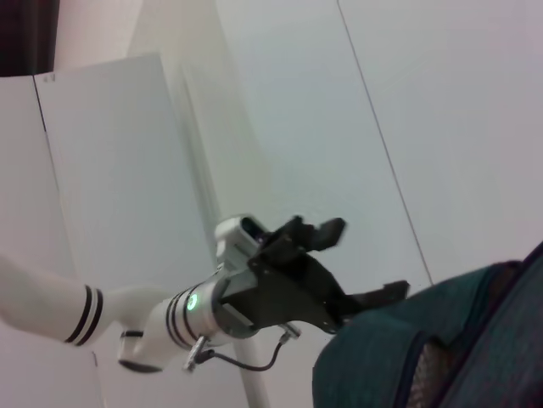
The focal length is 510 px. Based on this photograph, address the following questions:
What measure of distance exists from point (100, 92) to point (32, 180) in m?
0.324

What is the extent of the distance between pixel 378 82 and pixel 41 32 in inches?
121.93

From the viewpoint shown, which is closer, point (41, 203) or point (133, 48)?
point (41, 203)

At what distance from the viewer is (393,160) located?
76.8 centimetres

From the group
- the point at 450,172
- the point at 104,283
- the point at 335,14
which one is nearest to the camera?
the point at 450,172

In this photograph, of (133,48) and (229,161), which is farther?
(133,48)

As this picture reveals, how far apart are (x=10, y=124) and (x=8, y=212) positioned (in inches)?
10.07

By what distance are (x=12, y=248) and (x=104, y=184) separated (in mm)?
293

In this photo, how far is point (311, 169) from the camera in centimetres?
95.0

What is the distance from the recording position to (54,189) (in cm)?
146.4

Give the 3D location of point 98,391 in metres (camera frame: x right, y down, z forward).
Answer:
(-0.480, 0.499, 1.396)

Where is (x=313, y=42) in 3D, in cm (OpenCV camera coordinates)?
(6.2, -27.8, 87.8)

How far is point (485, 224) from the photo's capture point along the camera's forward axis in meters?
0.654

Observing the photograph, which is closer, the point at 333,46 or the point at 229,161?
the point at 333,46

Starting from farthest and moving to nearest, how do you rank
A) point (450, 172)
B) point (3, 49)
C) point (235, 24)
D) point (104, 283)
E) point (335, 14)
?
point (3, 49), point (104, 283), point (235, 24), point (335, 14), point (450, 172)

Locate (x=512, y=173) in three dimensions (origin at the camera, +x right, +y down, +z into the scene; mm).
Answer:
(276, -38, 610)

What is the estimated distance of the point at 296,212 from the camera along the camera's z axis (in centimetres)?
102.3

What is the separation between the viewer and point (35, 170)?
4.795 ft

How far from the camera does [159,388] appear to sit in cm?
143.0

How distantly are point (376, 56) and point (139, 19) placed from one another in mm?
1183

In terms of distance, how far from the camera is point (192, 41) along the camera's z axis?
1.345 metres

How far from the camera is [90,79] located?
1.550 m

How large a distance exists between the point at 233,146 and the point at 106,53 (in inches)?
47.32
